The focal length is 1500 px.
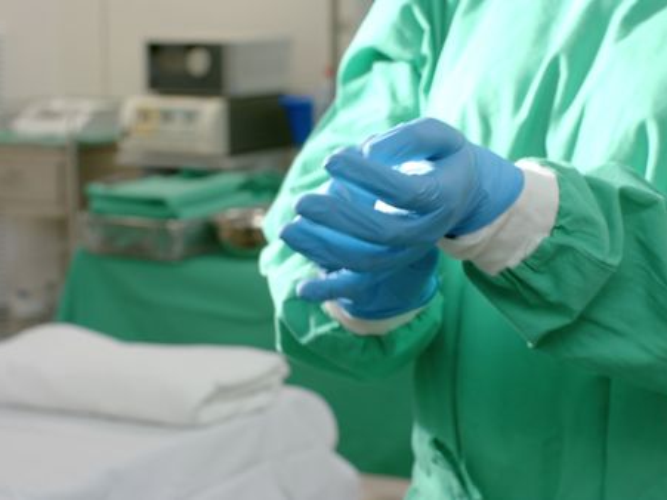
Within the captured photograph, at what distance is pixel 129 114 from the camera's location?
12.4 feet

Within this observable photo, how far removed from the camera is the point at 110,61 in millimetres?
4448

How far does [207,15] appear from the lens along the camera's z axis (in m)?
4.30

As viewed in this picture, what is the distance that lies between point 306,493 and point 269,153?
1.74 metres

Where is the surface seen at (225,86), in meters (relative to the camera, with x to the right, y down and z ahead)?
(-0.27, -0.41, 3.77)

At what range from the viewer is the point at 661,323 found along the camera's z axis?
3.28 ft

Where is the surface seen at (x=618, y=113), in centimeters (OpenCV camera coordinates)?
(22, -10, 113)

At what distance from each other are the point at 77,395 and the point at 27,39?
226 cm

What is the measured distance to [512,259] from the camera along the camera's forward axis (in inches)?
38.3

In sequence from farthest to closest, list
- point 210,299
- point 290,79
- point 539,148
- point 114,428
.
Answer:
1. point 290,79
2. point 210,299
3. point 114,428
4. point 539,148

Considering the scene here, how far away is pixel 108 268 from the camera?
11.3ft

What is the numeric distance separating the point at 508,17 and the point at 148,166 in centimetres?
266

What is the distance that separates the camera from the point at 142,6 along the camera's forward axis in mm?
4358

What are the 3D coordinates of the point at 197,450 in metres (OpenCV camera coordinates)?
(-0.19, 0.28, 2.09)

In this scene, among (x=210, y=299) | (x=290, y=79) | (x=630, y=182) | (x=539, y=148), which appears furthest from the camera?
(x=290, y=79)

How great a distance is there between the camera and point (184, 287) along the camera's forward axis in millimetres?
3371

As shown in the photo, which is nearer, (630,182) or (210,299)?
(630,182)

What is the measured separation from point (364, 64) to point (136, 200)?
2138mm

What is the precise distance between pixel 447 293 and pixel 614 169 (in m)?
0.26

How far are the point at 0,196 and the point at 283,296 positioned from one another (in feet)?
9.31

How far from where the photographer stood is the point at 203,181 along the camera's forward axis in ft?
11.7

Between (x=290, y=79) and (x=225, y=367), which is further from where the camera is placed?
(x=290, y=79)

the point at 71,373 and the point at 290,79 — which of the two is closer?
the point at 71,373
